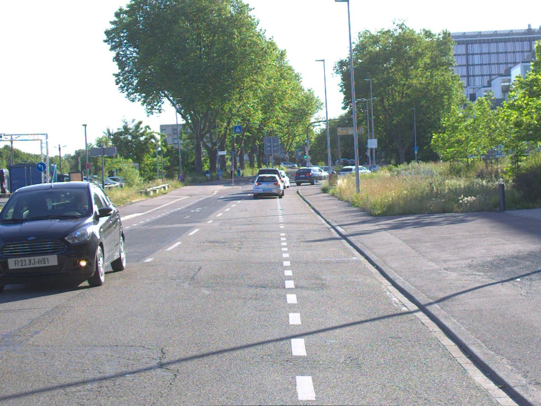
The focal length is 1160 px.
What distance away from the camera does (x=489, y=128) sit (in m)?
67.5

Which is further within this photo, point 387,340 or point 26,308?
point 26,308

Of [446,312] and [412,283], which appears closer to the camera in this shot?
[446,312]

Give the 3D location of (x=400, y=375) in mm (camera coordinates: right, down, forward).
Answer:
(1005, 1319, 8914)

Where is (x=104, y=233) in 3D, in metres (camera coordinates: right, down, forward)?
(-2.43, 0.44, 17.07)

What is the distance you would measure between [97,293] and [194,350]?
16.4 feet

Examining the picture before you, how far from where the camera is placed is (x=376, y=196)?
43.4 metres

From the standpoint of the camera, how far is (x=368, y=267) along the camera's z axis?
18081mm

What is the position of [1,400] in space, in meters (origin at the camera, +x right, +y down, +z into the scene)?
(-1.79, 1.31, 7.75)

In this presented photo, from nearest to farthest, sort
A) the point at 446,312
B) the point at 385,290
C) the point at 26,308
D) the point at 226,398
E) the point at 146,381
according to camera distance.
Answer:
the point at 226,398, the point at 146,381, the point at 446,312, the point at 26,308, the point at 385,290

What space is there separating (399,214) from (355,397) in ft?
83.6

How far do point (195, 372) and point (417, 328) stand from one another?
3.26m

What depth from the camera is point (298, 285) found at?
15.2m

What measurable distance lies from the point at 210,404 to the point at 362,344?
283cm

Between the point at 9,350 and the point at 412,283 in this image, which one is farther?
the point at 412,283

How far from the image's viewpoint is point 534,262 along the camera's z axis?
17.1 metres

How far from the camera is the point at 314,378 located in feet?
28.6

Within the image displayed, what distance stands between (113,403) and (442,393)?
7.51 ft

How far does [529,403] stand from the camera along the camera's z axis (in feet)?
26.0

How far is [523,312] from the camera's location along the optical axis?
11660 millimetres

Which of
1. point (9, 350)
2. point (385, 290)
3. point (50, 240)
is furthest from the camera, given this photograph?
point (50, 240)

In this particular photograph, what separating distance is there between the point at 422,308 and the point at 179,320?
9.46 feet

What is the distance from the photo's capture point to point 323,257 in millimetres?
19979
